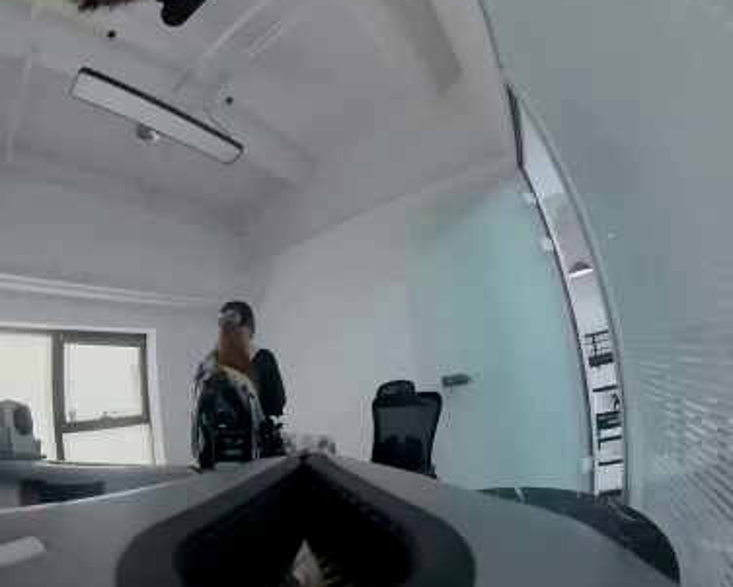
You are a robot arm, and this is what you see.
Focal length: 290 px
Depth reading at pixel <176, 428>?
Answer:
That's 2.42 meters.
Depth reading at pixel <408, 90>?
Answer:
That's 2.47 meters.
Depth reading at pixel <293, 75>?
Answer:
That's 2.06 meters.
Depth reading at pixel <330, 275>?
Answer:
That's 2.67 meters.
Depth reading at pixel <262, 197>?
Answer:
That's 3.31 meters.
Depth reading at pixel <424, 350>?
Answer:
That's 2.15 meters.
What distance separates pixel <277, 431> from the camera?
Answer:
Around 1.20 meters.
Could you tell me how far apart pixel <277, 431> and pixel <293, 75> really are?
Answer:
Best guess: 2.57 meters.
